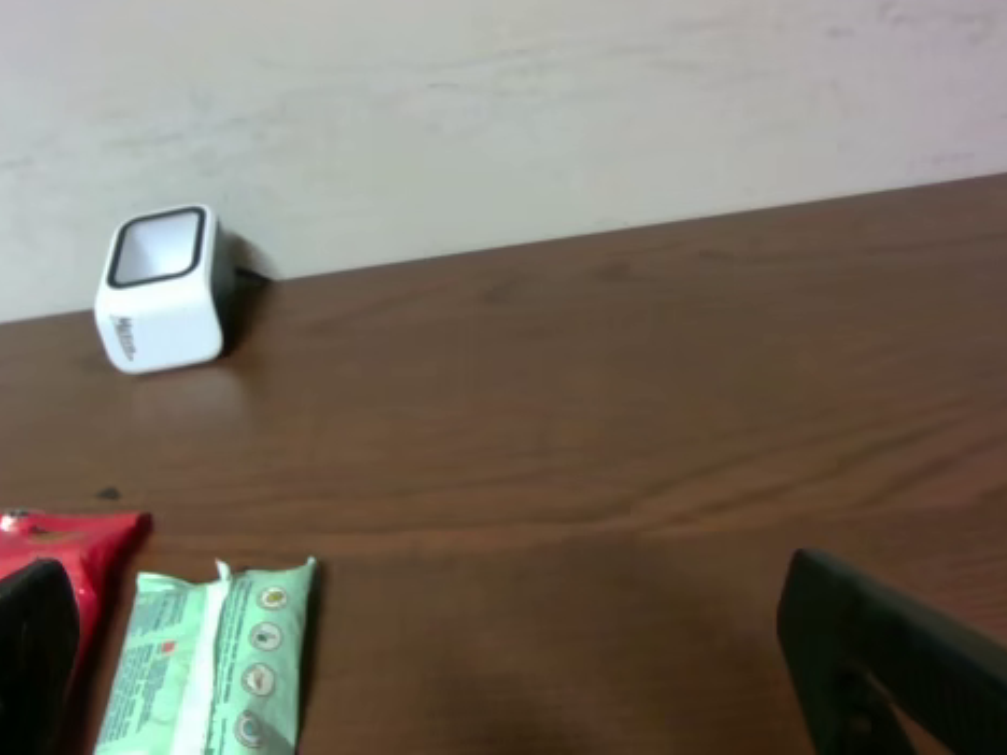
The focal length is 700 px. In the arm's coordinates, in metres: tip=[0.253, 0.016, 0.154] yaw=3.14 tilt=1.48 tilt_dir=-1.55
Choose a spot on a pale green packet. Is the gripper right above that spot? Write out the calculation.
Pale green packet: at (205, 680)
Going straight down, the gripper lands: below the picture
Gap right in the picture ≈ -0.105 m
Gap up in the picture ≈ 0.097 m
Picture right, in the arm's axes = (cos(yaw), sin(yaw)) = (cos(3.14), sin(3.14)) = (-1.000, 0.002)
Picture up, in the arm's axes = (-sin(yaw), cos(yaw)) = (-0.002, -1.000)
Move = gap right * picture right + gap up * picture up = -0.105 * (-1.000, 0.002) + 0.097 * (-0.002, -1.000) = (0.105, -0.097) m
Target = tip + move = (0.253, 0.016) + (0.105, -0.097) = (0.358, -0.081) m
Length of the move = sqrt(0.105^2 + (-0.097)^2) = 0.143 m
Lined up (within 0.02 m)? 0.143 >= 0.02, so no
